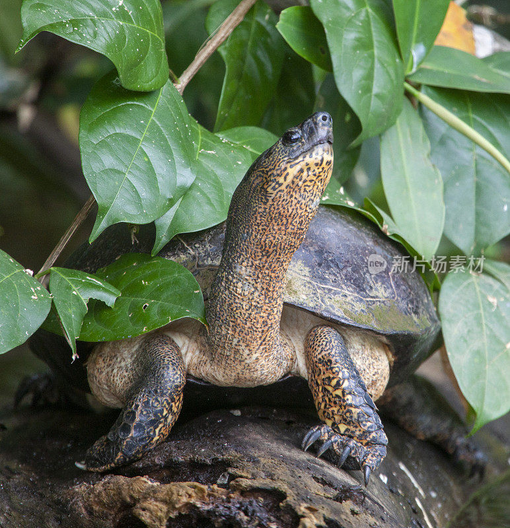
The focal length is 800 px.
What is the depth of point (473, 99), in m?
0.52
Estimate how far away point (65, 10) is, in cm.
35.2
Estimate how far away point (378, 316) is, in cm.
41.7
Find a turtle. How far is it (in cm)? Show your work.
Pixel: (273, 319)
Edges: (32, 346), (431, 303)
Size in pixels = sqrt((431 - 32)^2 + (346 - 303)^2) = 401 px
Real size: about 20.5 cm
Depth = focal length * real size / size in pixels = 800 * 20.5 / 401 = 40.9 cm
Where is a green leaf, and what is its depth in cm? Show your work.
Pixel: (136, 151)
Edges: (135, 92), (135, 222)
Size in pixels = 222 - 92 = 130 px
Real size: about 6.2 cm
Depth = focal length * real size / size in pixels = 800 * 6.2 / 130 = 38.2 cm
